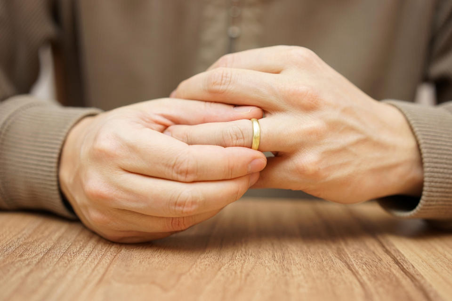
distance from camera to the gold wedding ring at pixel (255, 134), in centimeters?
32.3cm
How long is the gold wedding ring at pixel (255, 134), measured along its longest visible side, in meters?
0.021m
